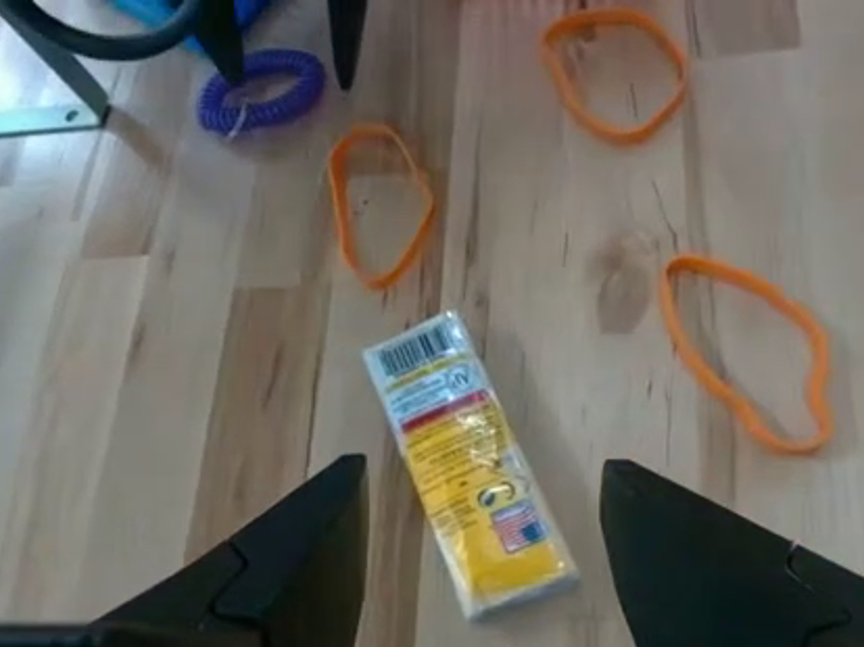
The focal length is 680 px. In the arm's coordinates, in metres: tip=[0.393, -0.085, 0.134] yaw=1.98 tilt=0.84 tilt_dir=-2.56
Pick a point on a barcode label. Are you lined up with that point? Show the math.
Barcode label: pixel (428, 345)
Going straight down, the gripper lands at: (523, 605)
Offset right in the picture ≈ -0.025 m
Offset up in the picture ≈ 0.085 m
Picture right, in the arm's axes = (cos(yaw), sin(yaw)) = (cos(1.98), sin(1.98)) = (-0.398, 0.917)
Picture up, in the arm's axes = (-sin(yaw), cos(yaw)) = (-0.917, -0.398)
Move = offset right · picture right + offset up · picture up = -0.025 · (-0.398, 0.917) + 0.085 · (-0.917, -0.398) = (-0.068, -0.057) m
Goal = tip + move = (0.393, -0.085) + (-0.068, -0.057) = (0.325, -0.142) m
Distance to move = √((-0.068)² + (-0.057)²) = 0.089 m
Lined up (within 0.02 m)? 0.089 ≥ 0.02, so no
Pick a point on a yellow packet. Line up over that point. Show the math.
Yellow packet: pixel (504, 545)
Going straight down, the gripper lands at: (523, 605)
Offset right in the picture ≈ -0.004 m
Offset up in the picture ≈ 0.017 m
Picture right, in the arm's axes = (cos(yaw), sin(yaw)) = (cos(1.98), sin(1.98)) = (-0.398, 0.917)
Picture up, in the arm's axes = (-sin(yaw), cos(yaw)) = (-0.917, -0.398)
Move = offset right · picture right + offset up · picture up = -0.004 · (-0.398, 0.917) + 0.017 · (-0.917, -0.398) = (-0.014, -0.010) m
Goal = tip + move = (0.393, -0.085) + (-0.014, -0.010) = (0.379, -0.095) m
Distance to move = √((-0.014)² + (-0.010)²) = 0.017 m
Lined up to begin with (within 0.02 m)? 0.017 < 0.02, so yes
